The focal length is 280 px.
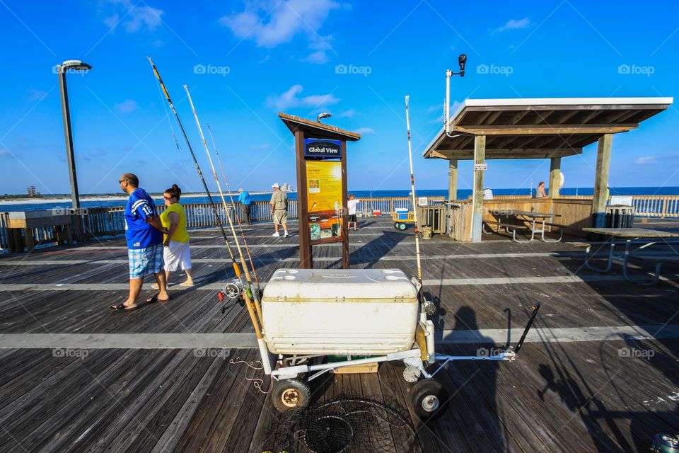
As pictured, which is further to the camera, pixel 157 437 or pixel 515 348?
pixel 515 348

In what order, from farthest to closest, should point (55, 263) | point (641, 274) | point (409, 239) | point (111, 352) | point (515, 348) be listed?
1. point (409, 239)
2. point (55, 263)
3. point (641, 274)
4. point (111, 352)
5. point (515, 348)

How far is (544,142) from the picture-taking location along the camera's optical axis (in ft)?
39.3

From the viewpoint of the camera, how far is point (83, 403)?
253 centimetres

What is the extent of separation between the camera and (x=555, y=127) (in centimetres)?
942

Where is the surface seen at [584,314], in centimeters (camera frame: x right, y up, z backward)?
(363, -130, -420)

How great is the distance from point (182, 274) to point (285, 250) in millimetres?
3115

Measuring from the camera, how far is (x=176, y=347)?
11.2 ft

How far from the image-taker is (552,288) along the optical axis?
17.4 feet

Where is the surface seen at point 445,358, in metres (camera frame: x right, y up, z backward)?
(1.02, -1.27, -2.73)

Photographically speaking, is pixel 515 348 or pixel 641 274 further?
pixel 641 274

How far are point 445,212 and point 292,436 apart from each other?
446 inches

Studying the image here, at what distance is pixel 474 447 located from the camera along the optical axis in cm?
203

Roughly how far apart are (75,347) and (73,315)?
1265 mm

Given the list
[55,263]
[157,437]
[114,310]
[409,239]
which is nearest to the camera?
[157,437]

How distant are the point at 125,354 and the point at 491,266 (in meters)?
7.12

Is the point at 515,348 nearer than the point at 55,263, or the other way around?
the point at 515,348

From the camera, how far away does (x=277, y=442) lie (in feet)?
6.89

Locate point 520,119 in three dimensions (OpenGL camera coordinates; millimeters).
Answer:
(5939, 3508, -9289)

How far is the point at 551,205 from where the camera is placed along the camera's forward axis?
486 inches

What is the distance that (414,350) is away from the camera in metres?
2.35

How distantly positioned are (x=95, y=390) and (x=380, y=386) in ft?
8.89

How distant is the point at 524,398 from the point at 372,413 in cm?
137
